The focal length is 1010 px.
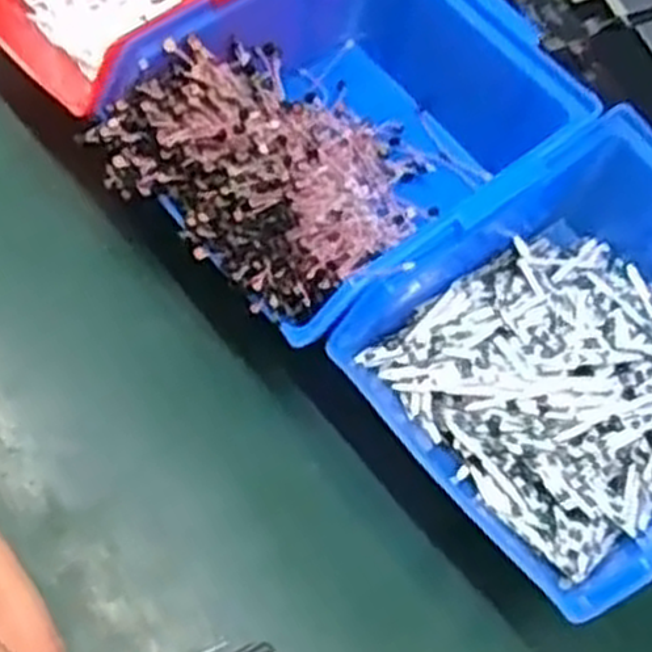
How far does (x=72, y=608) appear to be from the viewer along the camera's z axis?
12.81 inches

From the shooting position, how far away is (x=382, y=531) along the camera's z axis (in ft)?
1.188

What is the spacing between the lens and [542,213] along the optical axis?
1.365 feet

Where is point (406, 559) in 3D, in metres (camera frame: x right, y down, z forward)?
(0.028, 0.083, 0.358)

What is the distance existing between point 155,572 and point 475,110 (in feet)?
0.754

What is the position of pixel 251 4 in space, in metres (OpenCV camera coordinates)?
(-0.029, -0.117, 0.380)

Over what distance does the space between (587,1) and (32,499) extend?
0.312 metres

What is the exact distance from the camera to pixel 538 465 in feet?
1.153

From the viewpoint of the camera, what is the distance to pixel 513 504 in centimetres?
34.5

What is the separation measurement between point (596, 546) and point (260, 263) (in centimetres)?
14.4

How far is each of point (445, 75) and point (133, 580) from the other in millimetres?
240

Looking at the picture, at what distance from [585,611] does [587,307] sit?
4.81 inches

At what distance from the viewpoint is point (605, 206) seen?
413 mm

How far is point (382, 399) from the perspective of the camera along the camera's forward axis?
359 mm

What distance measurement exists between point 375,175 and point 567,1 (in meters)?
0.125

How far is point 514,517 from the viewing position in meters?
0.343

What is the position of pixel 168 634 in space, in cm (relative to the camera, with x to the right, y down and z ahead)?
(-5.3, 10.4, 32.9)

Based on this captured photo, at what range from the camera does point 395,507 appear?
367 mm
